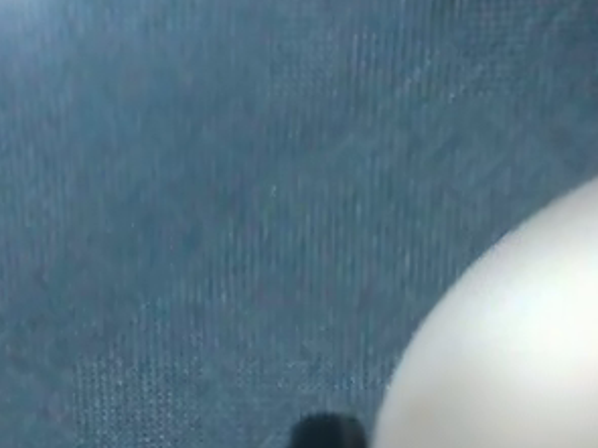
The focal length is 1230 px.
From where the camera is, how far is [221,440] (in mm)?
291

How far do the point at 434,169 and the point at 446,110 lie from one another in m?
0.01

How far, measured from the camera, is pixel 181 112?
266 mm

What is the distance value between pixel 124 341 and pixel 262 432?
0.04 m

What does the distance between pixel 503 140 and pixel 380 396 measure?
0.216ft

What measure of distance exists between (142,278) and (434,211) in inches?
2.66

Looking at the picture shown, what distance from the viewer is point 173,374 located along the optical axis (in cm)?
28.7

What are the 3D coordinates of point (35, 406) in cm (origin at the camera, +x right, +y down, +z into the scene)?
(-6.1, 4.3, 29.1)

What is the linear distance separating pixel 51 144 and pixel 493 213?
98 mm

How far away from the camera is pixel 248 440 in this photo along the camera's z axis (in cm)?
29.0

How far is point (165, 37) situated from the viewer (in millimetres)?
261

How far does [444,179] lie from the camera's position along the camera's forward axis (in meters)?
0.27

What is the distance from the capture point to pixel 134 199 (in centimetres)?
27.3

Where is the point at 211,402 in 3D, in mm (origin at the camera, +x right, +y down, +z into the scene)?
(-20, 42, 288)

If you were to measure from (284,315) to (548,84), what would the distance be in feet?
0.26

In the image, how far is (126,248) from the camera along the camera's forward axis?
0.910 ft

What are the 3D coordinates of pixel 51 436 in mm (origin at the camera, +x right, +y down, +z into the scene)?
(-58, 50, 294)

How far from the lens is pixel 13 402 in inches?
11.48
